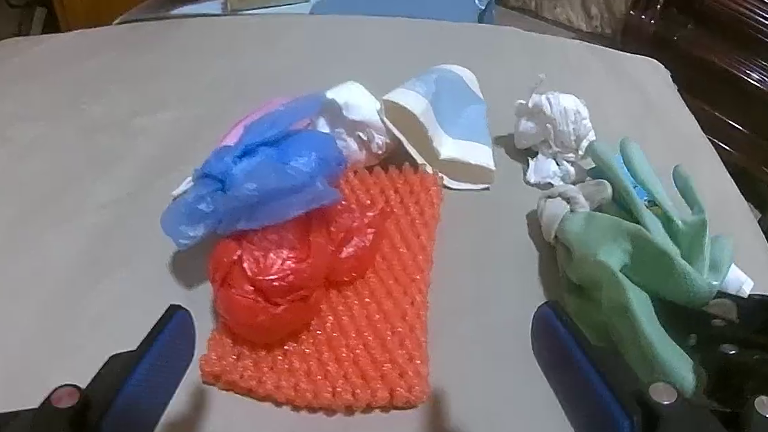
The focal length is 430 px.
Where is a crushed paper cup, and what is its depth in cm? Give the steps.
Location: (440, 129)
Endpoints: (421, 74), (465, 189)
Size in pixels = √((465 − 421)² + (189 − 74)²) = 123 px
Actual size ≈ 8.1 cm
Distance from the camera = focal length × actual size ÷ size in pixels = 430 × 8.1 ÷ 123 = 28.3 cm
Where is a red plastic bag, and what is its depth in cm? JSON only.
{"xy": [274, 274], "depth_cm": 15.7}
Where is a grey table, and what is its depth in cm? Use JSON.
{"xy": [53, 143], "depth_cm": 32.5}
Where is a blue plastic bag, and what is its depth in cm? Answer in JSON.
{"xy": [254, 191], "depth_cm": 16.8}
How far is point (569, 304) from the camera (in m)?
0.200
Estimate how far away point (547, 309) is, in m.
0.104
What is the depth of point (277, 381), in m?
0.161
